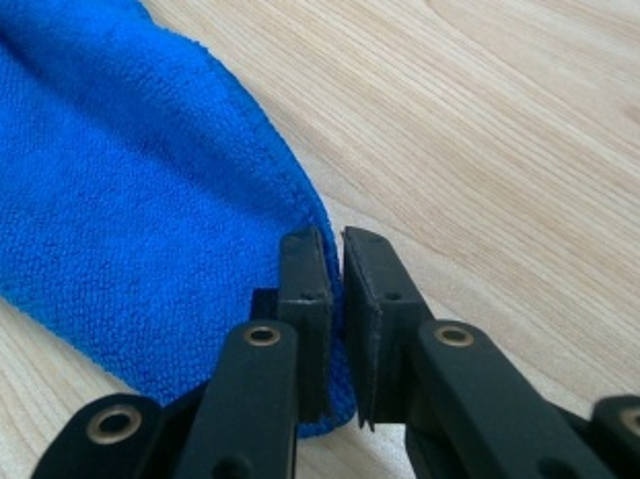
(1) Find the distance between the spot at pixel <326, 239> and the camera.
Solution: 4.4 inches, roughly.
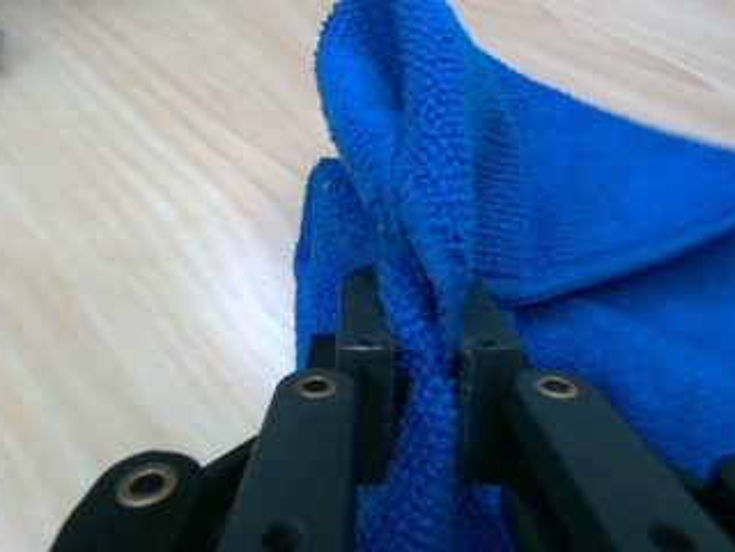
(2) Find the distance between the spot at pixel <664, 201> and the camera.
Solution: 6.2 inches, roughly.
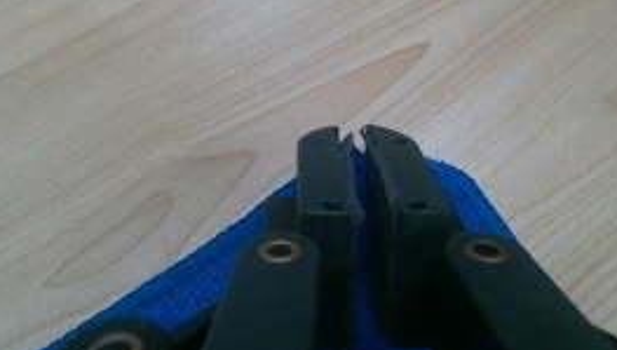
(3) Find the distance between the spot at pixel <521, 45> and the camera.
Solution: 6.9 inches, roughly.
